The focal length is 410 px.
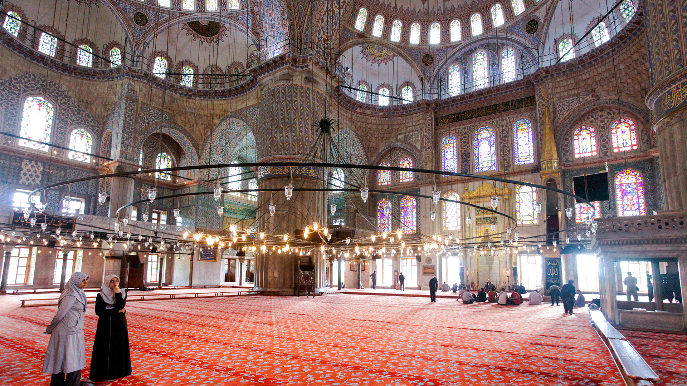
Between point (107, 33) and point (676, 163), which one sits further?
point (107, 33)

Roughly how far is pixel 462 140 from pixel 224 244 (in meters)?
10.6

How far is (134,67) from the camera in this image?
613 inches

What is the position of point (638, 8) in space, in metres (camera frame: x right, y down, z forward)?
(8.81, -5.50, 12.22)

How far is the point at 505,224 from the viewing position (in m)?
15.5

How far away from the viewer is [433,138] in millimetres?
17844

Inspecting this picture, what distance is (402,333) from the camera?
5.91 metres

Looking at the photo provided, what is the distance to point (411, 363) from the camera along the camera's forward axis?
407 centimetres

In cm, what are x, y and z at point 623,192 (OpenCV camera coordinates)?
(921, -3, 1349)

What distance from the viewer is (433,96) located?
18531 mm

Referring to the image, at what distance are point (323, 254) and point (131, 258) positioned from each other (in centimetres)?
757

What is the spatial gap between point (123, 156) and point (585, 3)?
17542 mm

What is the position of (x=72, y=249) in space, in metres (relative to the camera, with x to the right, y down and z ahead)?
(-10.10, 2.12, 15.29)

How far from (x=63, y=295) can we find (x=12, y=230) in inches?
367

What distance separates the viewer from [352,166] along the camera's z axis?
11.7 ft

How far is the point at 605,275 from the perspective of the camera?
7.28 m

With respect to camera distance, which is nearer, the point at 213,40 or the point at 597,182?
the point at 597,182

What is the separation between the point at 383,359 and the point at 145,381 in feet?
7.28

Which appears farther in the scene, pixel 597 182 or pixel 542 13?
pixel 542 13

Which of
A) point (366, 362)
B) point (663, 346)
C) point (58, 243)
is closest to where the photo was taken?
point (366, 362)

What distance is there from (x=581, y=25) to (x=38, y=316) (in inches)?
715

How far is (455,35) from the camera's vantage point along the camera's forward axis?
60.0ft

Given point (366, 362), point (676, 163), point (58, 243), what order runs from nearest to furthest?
1. point (366, 362)
2. point (676, 163)
3. point (58, 243)
